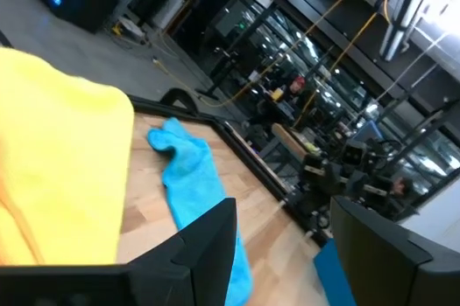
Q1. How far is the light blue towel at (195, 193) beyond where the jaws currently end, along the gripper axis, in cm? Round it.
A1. 33

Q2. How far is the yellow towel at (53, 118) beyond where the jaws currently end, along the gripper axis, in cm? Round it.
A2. 24

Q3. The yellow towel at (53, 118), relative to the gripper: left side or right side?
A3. left

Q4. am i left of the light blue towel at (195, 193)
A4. No

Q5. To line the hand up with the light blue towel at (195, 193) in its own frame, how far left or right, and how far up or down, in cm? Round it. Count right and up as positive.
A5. [-11, -16]

